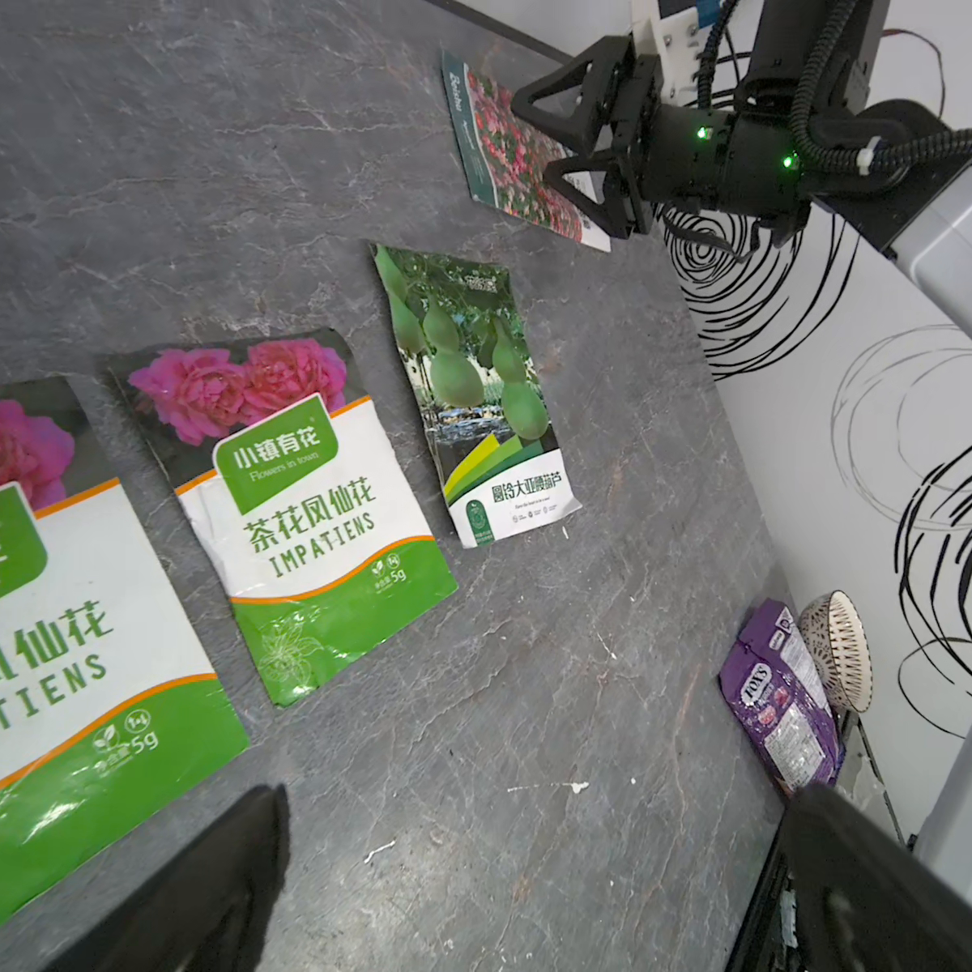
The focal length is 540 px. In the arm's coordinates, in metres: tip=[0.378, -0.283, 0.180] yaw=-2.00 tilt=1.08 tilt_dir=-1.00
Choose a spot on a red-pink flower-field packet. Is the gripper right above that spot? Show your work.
Red-pink flower-field packet: at (257, 416)
Where the gripper would land: (222, 755)
Gap right in the image ≈ -0.010 m (measured parallel to the ground, though from here the point appears right of the landing spot)
Gap up in the image ≈ 0.131 m
Image right, in the arm's axes = (cos(yaw), sin(yaw)) = (cos(-2.00), sin(-2.00)) = (-0.416, -0.909)
Image up, in the arm's axes = (-sin(yaw), cos(yaw)) = (0.909, -0.416)
Move = gap right × image right + gap up × image up = -0.010 × (-0.416, -0.909) + 0.131 × (0.909, -0.416) = (0.123, -0.045) m
Goal = tip + move = (0.378, -0.283) + (0.123, -0.045) = (0.501, -0.328) m
Distance to move = √(0.123² + (-0.045)²) = 0.131 m
Lined up (within 0.02 m)? 0.131 ≥ 0.02, so no
